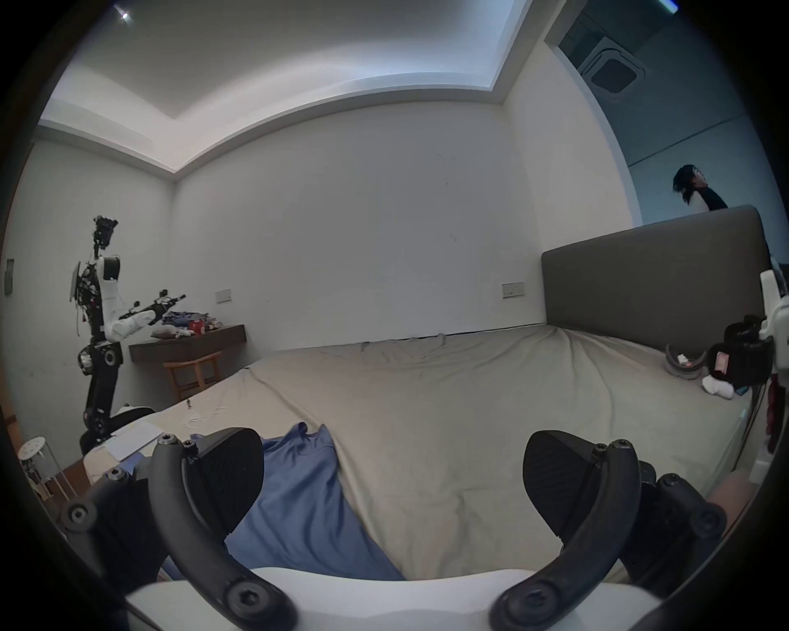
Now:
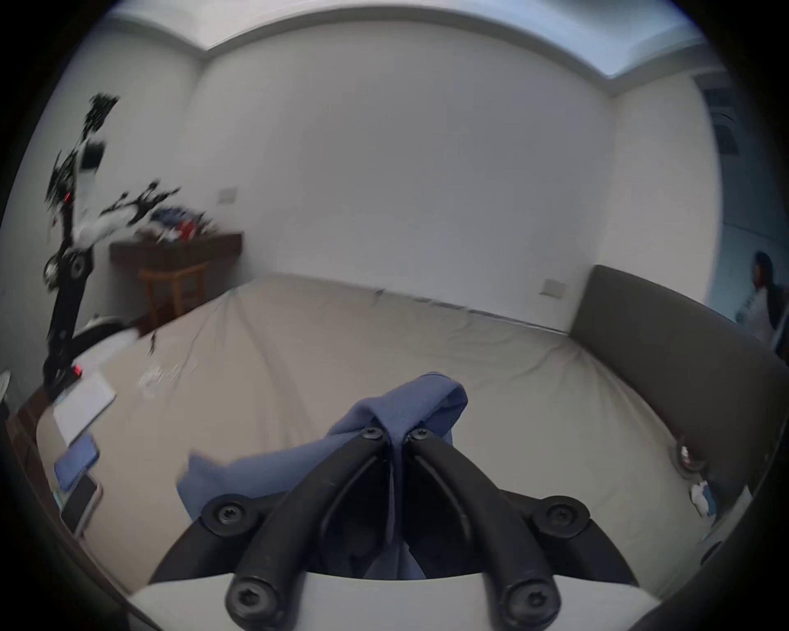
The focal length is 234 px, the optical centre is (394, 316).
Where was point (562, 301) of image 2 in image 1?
[526, 297]
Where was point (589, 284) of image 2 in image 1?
[543, 273]
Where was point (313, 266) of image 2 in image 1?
[308, 337]
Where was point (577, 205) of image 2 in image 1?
[505, 211]
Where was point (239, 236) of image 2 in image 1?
[242, 326]
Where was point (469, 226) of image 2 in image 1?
[421, 266]
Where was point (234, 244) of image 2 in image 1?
[240, 333]
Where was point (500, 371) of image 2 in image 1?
[469, 365]
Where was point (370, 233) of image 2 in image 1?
[345, 298]
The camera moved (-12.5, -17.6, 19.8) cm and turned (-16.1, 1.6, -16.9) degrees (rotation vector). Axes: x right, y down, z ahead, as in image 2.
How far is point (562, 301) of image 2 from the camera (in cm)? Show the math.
Match in image 1: (526, 297)
Lens distortion: too large to triangulate
Depth by eye ≈ 123.6 cm
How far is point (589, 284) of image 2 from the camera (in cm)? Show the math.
Match in image 1: (543, 273)
Lens distortion: too large to triangulate
Depth by eye ≈ 113.3 cm
